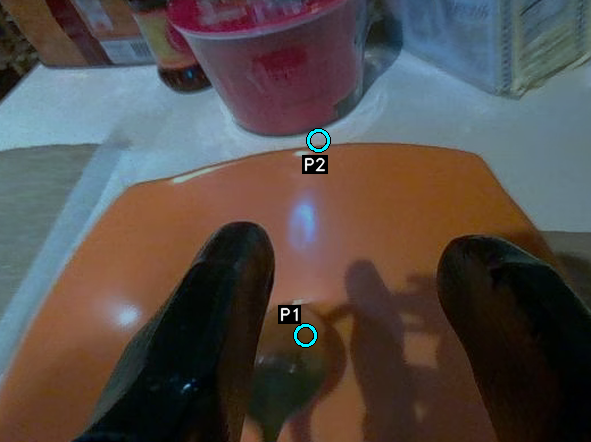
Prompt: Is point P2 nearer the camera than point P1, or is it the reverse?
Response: Point P1.

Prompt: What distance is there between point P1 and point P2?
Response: Roughly 149mm.

